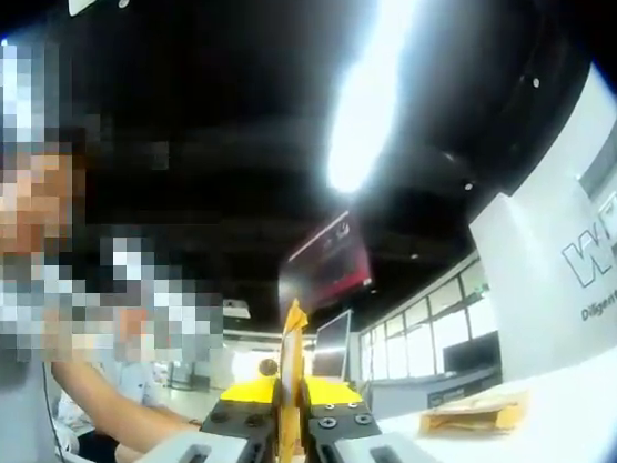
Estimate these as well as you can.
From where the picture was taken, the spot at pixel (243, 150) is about 2.06 m away.
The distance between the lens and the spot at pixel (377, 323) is 5.12 m.
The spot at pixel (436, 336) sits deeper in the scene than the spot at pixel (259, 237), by 0.67 m.
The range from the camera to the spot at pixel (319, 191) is 2.44 m.
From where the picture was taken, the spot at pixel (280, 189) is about 2.40 m away.
